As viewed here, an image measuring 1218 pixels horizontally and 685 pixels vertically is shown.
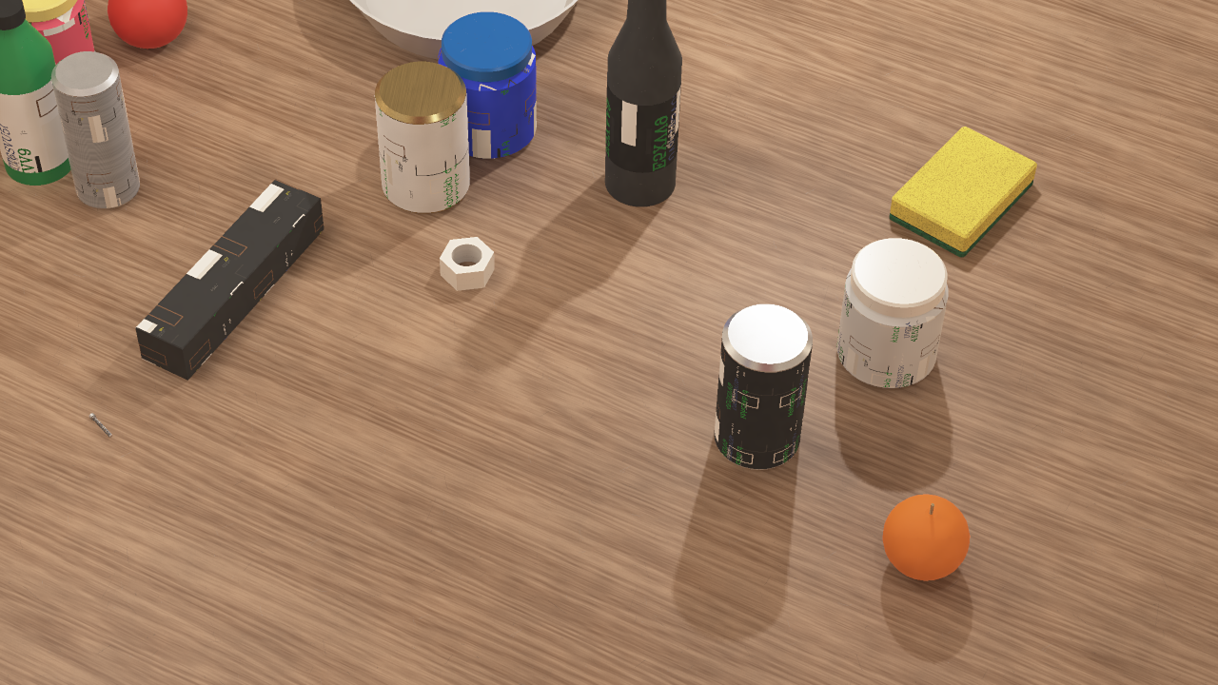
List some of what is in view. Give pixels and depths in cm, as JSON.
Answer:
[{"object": "jar", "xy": [893, 313], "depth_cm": 173.0}]

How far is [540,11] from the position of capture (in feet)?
6.83

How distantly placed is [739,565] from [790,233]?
344 millimetres

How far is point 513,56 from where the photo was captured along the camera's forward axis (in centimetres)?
189.2

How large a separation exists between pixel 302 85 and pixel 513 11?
0.21m

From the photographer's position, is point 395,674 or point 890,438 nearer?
point 395,674

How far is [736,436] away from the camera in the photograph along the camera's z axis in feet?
5.63

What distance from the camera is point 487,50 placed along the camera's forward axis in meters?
1.90

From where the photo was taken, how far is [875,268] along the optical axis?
174.7 cm

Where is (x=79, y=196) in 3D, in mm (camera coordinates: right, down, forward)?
(-440, -121, 1909)

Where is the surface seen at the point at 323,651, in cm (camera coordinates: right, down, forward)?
(-20.3, 21.9, 162.6)

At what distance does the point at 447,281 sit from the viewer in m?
1.86

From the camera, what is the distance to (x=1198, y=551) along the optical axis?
1697 mm

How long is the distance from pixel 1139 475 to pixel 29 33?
3.080ft

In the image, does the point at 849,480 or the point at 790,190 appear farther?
the point at 790,190

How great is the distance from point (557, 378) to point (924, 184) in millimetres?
361

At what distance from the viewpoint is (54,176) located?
6.326 feet
